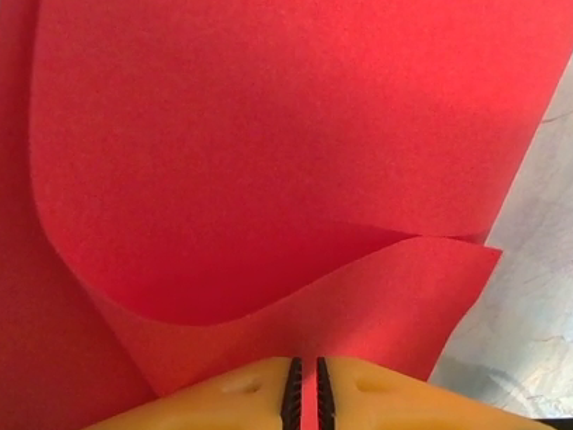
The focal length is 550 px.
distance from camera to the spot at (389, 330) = 0.110 m
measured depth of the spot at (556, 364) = 0.199 m
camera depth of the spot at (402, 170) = 0.092 m
